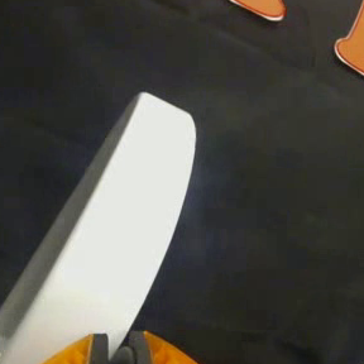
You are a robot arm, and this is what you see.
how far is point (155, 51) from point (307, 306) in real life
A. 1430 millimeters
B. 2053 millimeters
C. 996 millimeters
C.
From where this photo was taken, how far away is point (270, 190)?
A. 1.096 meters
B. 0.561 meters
A.
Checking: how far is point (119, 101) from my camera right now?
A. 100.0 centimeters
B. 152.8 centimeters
A.
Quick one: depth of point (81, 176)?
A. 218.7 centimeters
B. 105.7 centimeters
B.
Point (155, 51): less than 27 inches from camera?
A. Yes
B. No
B.
